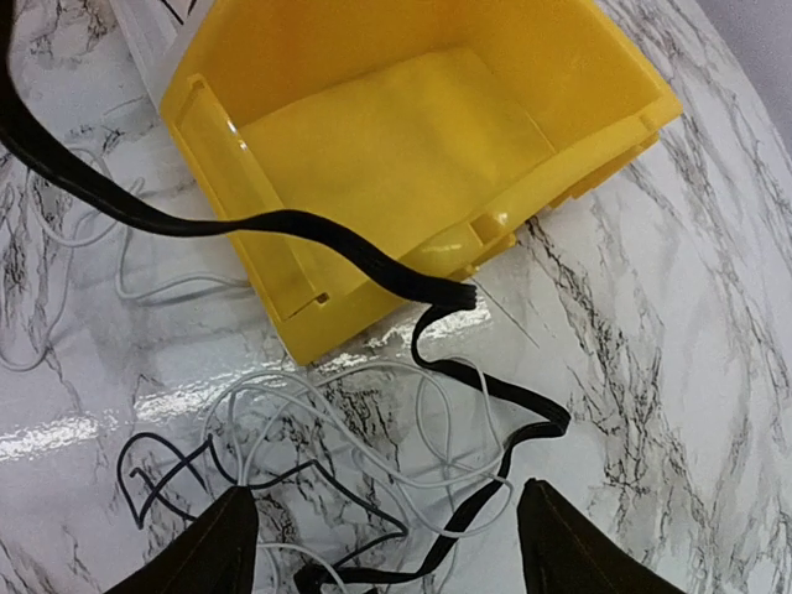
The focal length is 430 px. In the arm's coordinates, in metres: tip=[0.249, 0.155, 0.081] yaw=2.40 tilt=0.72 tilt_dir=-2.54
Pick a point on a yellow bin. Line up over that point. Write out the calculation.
Yellow bin: pixel (425, 124)
Going straight down, the gripper lands at: (353, 467)
Offset right in the picture ≈ 0.032 m
Offset up in the picture ≈ 0.156 m
Picture right, in the arm's axes = (cos(yaw), sin(yaw)) = (cos(2.40), sin(2.40)) = (-0.737, 0.675)
Picture up, in the arm's axes = (-sin(yaw), cos(yaw)) = (-0.675, -0.737)
Move = offset right × picture right + offset up × picture up = 0.032 × (-0.737, 0.675) + 0.156 × (-0.675, -0.737) = (-0.129, -0.093) m
Goal = tip + move = (0.249, 0.155) + (-0.129, -0.093) = (0.120, 0.062) m
Length of the move = √((-0.129)² + (-0.093)²) = 0.159 m
Lined up before moving (within 0.02 m)? 0.159 ≥ 0.02, so no
